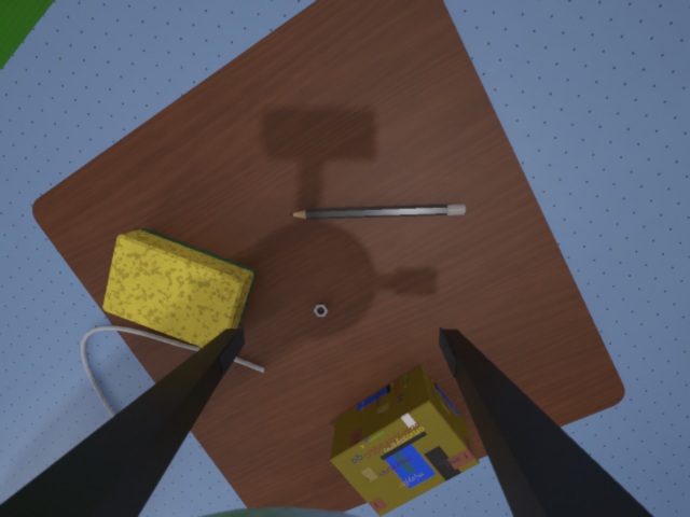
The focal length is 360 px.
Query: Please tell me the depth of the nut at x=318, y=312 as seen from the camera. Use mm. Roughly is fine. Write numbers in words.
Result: two hundred eighty-four millimetres
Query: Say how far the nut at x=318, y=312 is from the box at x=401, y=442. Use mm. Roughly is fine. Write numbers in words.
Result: one hundred ten millimetres
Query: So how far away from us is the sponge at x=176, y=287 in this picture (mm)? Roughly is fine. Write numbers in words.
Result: two hundred fifty-eight millimetres
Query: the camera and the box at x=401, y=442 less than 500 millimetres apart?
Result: yes
